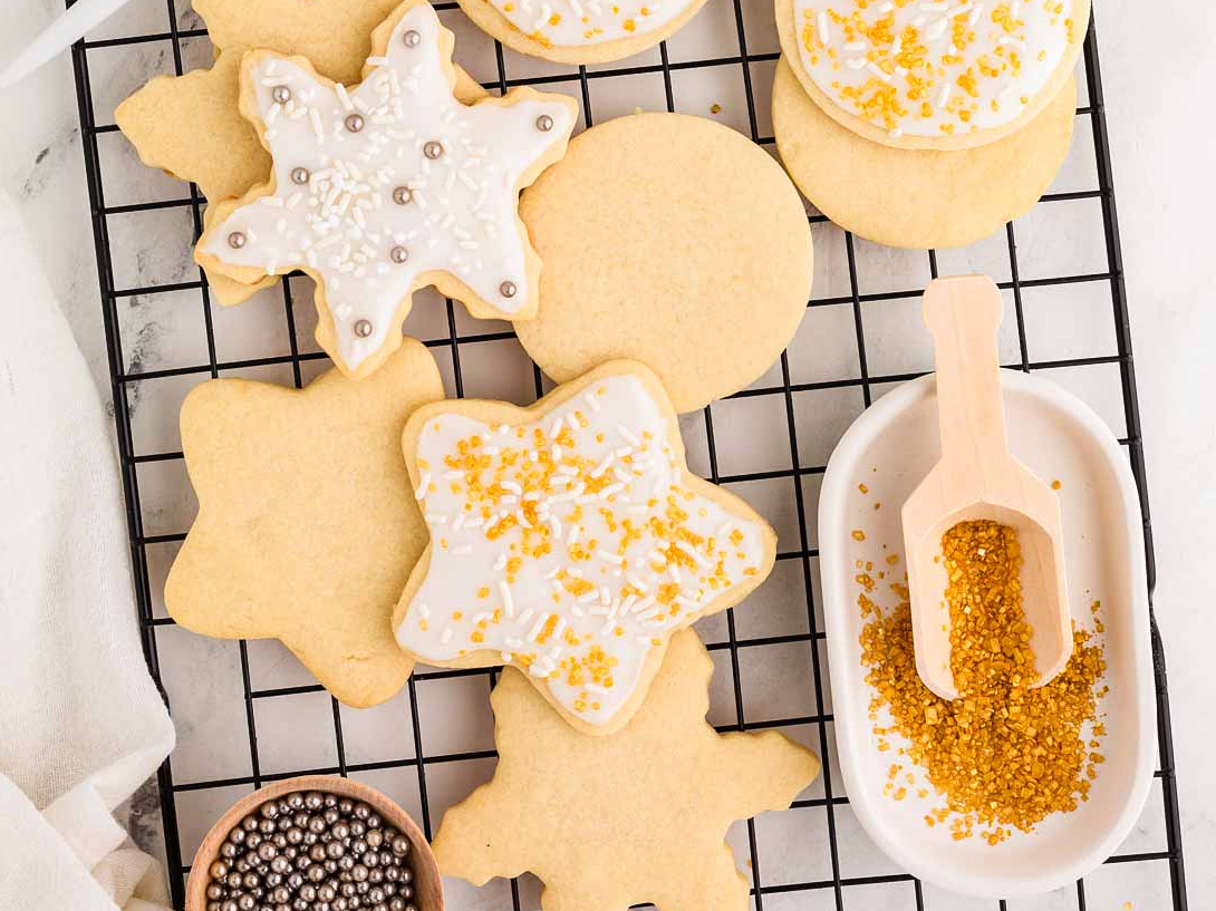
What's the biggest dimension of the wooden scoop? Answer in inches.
4.1 inches
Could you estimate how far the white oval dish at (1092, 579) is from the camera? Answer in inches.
23.0 inches
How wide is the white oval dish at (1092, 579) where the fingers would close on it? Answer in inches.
3.2 inches
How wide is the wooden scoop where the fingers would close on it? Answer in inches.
1.4 inches
